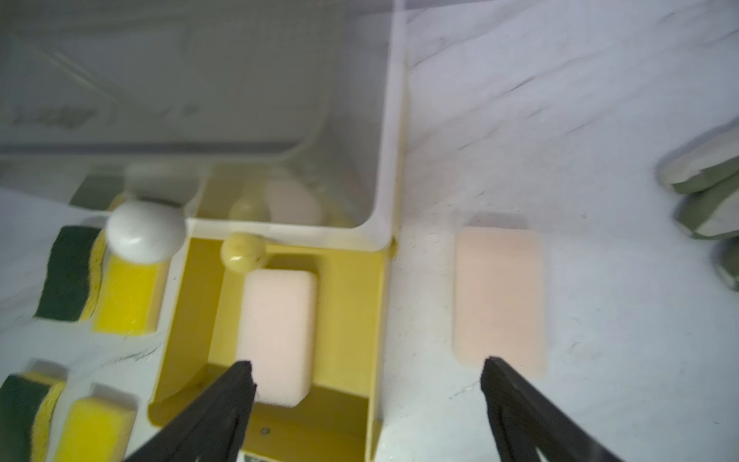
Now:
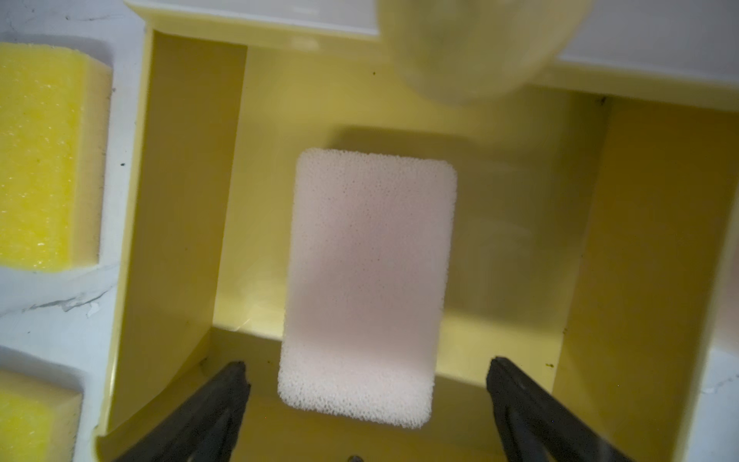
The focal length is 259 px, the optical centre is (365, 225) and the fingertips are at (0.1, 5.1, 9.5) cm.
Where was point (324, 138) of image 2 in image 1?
[262, 263]
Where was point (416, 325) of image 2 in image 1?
[289, 350]
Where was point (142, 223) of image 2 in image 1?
[180, 307]
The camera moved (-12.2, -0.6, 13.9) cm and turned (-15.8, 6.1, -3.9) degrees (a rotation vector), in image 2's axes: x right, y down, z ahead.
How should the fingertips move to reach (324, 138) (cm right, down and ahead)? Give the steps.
In image 1: (262, 263)
Lens distortion: small
With the camera's turn undone = (262, 263) rotated by (15.8, -6.1, 3.9) degrees = (228, 183)
Shift in x = 228 − 324 = -96 px
Pixels from centre = 228 − 365 = -137 px
Depth = (focal length × move right − pixels from centre × move ahead) ÷ shift = (259 × (-12.2) − (-137) × 13.9) ÷ (-96) = (-3159.8 − (-1904.3)) ÷ (-96) = -1255.5 ÷ (-96) = 13.1 cm
Right of the camera ≈ -2.0 cm
Down from the camera ≈ -4.1 cm
From the fingertips = (right, down, depth) − fingertips = (-2.0, -4.1, 13.1) − (0.1, 5.1, 9.5) = (-2.1, -9.2, 3.6) cm
Between the fingers? no
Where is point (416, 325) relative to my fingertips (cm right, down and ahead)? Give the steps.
In image 1: (289, 350)
Lens distortion: small
With the camera's turn undone = (289, 350) rotated by (15.8, -6.1, 3.9) degrees = (260, 268)
Shift in x = 260 − 416 = -156 px
Pixels from centre = 260 − 365 = -105 px
Depth = (focal length × move right − pixels from centre × move ahead) ÷ shift = (259 × (-12.2) − (-105) × 13.9) ÷ (-156) = (-3159.8 − (-1459.5)) ÷ (-156) = -1700.3 ÷ (-156) = 10.9 cm
Right of the camera ≈ 2.2 cm
Down from the camera ≈ 3.9 cm
From the fingertips = (right, down, depth) − fingertips = (2.2, 3.9, 10.9) − (0.1, 5.1, 9.5) = (2.1, -1.2, 1.4) cm
Between the fingers? no
